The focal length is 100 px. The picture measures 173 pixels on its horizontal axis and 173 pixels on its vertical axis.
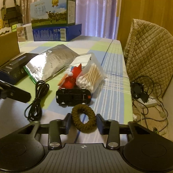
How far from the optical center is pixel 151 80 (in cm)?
62.7

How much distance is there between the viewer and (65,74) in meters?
0.203

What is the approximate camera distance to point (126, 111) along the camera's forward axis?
185 millimetres

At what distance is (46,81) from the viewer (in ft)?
0.812

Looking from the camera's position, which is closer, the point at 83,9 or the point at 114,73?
the point at 114,73

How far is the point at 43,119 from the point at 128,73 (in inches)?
24.59

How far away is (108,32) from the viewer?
4.191ft

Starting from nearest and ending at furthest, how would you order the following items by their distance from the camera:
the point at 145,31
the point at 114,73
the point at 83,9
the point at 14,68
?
the point at 14,68, the point at 114,73, the point at 145,31, the point at 83,9

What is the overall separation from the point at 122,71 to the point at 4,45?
19.96 inches

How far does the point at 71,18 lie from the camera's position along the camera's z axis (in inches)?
19.22

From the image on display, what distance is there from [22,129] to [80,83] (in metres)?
0.143

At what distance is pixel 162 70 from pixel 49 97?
2.414 ft

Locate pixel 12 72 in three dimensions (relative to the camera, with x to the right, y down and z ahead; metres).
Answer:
(-0.203, -0.042, 0.219)

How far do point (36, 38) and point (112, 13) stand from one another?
1.113 m

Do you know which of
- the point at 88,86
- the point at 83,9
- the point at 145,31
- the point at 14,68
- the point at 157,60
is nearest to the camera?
the point at 88,86

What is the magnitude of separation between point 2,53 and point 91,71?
42.1cm

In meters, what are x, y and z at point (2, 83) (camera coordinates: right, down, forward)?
(-0.108, -0.006, 0.093)

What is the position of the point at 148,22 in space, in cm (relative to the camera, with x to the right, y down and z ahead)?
(39.6, -41.0, 44.0)

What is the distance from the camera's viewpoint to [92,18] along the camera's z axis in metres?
1.232

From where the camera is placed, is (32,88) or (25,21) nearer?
(32,88)

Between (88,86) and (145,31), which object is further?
(145,31)

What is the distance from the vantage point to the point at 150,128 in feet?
1.526

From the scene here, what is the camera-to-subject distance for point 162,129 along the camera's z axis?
1.472ft
